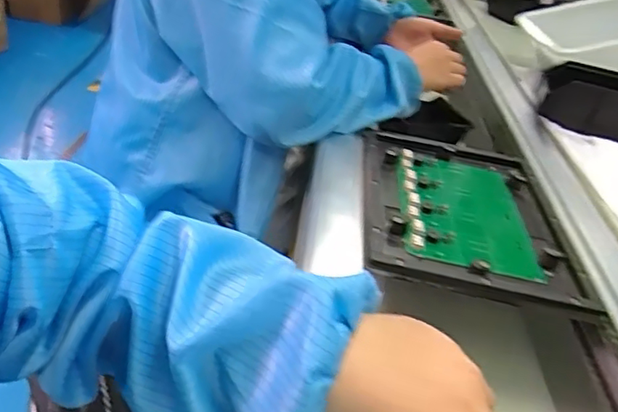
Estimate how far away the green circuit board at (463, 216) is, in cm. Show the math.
Opposite edges: (401, 150), (547, 283)
Actual size: about 19.9 cm
Apparent size = sqrt((547 - 401)^2 + (283 - 150)^2) = 197 px
Focal length: about 550 px
Depth = focal length * actual size / apparent size = 550 * 19.9 / 197 = 55.6 cm
